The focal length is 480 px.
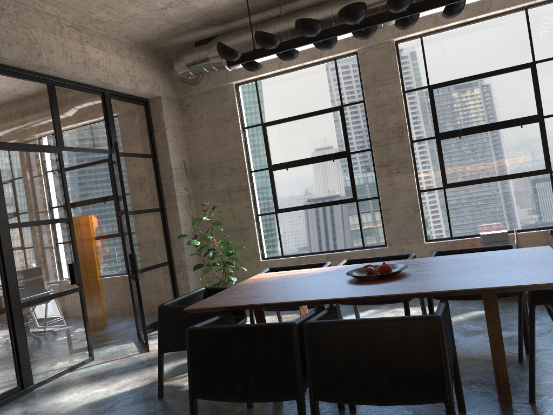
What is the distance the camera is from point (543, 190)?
546 centimetres

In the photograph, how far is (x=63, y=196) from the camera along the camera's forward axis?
5159mm

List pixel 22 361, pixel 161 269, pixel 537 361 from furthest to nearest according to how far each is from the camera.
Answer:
pixel 161 269 > pixel 22 361 > pixel 537 361

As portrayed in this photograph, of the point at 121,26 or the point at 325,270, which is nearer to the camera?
the point at 325,270

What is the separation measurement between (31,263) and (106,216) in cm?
320

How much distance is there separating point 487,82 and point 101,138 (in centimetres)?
465

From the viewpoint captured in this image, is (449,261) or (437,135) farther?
(437,135)

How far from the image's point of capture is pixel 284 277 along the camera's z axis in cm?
400

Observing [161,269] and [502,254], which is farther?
[161,269]

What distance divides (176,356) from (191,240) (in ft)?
6.01

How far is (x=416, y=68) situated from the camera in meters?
5.89

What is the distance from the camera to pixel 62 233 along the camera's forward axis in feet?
16.6

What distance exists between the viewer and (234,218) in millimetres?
6867

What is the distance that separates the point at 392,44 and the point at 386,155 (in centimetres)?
137

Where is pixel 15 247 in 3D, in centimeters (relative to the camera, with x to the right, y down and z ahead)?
(-247, 38, 453)

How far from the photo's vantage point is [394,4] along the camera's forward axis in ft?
9.92

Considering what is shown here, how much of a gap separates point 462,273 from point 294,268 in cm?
207

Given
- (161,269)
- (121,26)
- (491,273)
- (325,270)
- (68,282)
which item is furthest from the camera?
(161,269)

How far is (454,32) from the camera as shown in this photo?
5.70 m

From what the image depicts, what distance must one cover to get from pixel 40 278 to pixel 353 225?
147 inches

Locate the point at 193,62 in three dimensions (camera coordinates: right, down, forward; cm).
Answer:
(-108, -187, 622)

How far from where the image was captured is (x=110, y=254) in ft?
25.7

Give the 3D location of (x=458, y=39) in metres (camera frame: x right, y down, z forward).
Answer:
(2.17, -2.00, 5.69)
